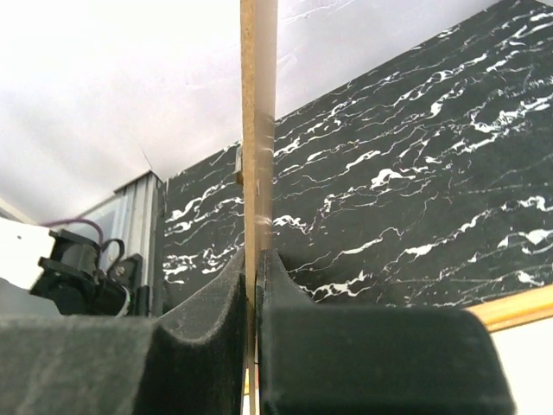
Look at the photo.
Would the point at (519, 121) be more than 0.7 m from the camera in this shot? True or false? False.
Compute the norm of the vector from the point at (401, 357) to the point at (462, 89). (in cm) 59.6 cm.
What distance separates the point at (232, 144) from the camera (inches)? 28.5 in.
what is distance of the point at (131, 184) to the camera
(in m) 0.800 m.
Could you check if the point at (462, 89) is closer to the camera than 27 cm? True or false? False.
